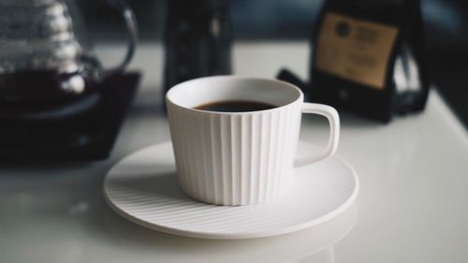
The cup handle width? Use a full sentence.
A gripper closing on the cup handle needs an opening of about 28 mm.

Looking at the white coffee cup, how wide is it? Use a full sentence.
The width across the white coffee cup works out to 79 mm.

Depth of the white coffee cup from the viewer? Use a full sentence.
The depth of the white coffee cup is 532 mm.

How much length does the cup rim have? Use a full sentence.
Measured along its longest side, the cup rim is about 87 mm.

